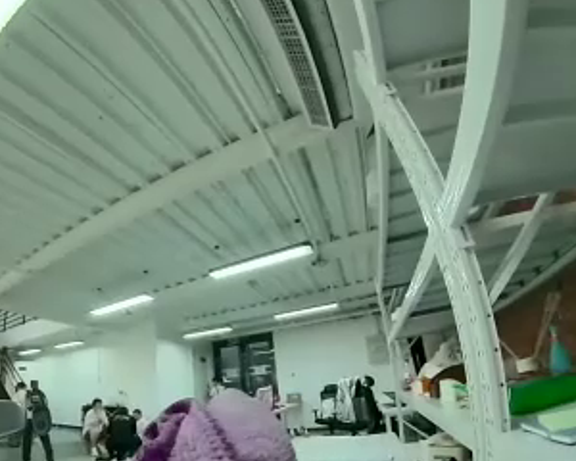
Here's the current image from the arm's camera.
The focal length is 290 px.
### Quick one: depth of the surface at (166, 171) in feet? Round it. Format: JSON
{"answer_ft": 8}

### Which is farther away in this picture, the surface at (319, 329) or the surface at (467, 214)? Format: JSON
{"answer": "surface at (319, 329)"}

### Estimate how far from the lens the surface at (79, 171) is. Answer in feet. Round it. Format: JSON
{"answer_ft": 7}

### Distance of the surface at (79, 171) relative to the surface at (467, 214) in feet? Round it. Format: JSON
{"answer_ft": 8}

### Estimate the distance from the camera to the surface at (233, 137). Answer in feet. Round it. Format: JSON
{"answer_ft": 7}

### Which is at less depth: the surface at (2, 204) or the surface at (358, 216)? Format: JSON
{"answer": "surface at (2, 204)"}

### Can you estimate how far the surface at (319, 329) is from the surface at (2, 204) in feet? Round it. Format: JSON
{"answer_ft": 18}

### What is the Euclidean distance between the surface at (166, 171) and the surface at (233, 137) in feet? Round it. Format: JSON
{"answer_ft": 2}

